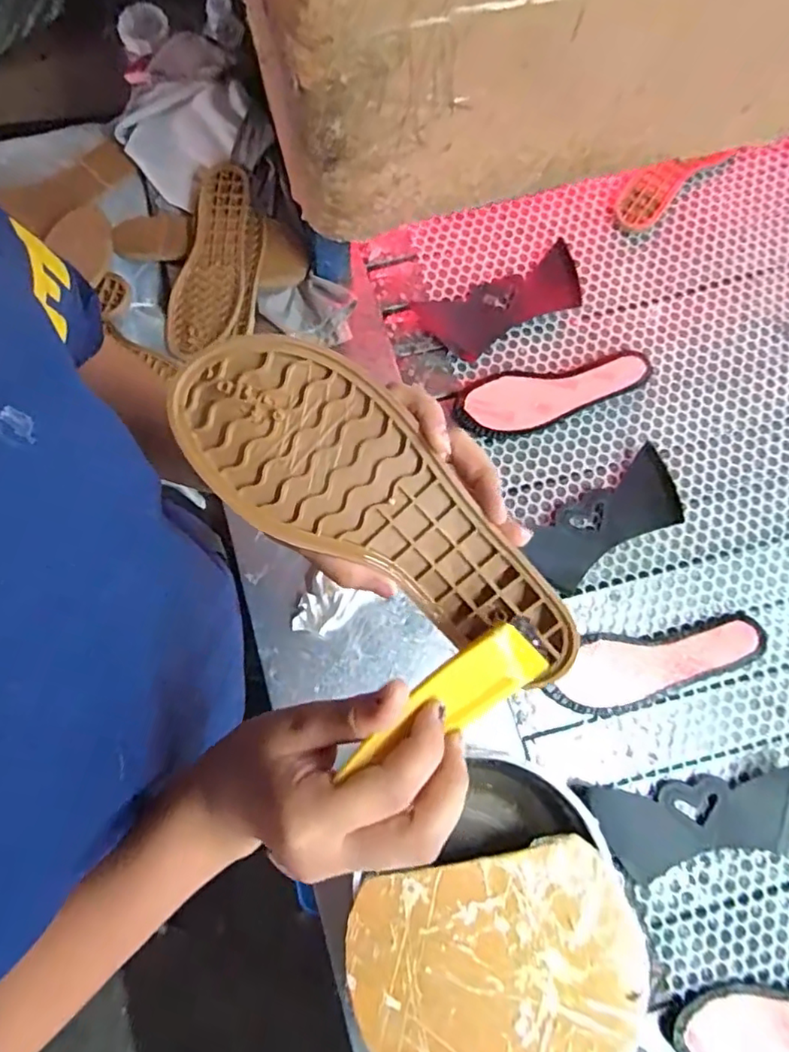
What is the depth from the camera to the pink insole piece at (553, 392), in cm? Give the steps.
Edges: (454, 408), (651, 373)
Physical span parallel to the image plane ≈ 24.0 cm
Span in the image = √((651 − 454)² + (408 − 373)²) = 200 px
Focal length ≈ 590 px
Distance = focal length × physical span ÷ span in the image = 590 × 24.0 ÷ 200 = 70.8 cm
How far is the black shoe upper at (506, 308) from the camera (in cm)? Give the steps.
Edges: (422, 332), (576, 264)
Physical span parallel to the image plane ≈ 21.3 cm
Span in the image = √((576 − 422)² + (332 − 264)²) = 168 px
Distance = focal length × physical span ÷ span in the image = 590 × 21.3 ÷ 168 = 74.8 cm
